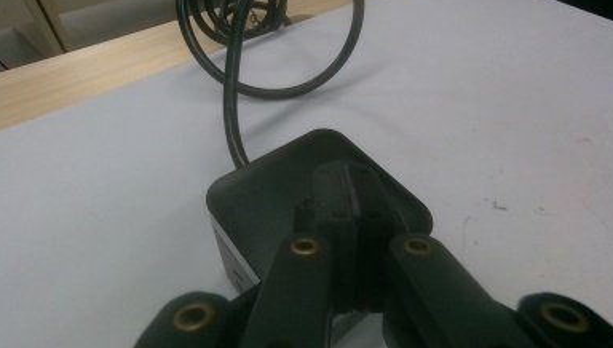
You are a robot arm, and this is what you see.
What's the distance from my viewpoint to the cube seen at column 265, row 190 in centimeters? Just the number.
11.6

What's farther from the viewpoint: pixel column 289, row 206 or pixel column 575, row 208?
pixel column 575, row 208

depth from camera for pixel column 128, row 345
Answer in centimeters. Just the number.
13.6

Distance from camera: which is greater, pixel column 200, row 268 or pixel column 256, row 162?
pixel column 200, row 268

Please tell me the depth of pixel column 581, row 189 as seen from the camera. Answer in centimeters. Just the number.
20.5

I want to know how far pixel column 575, row 208 is from the cube seen at column 265, row 190. Answer in centimeters. Just the number.
18.5

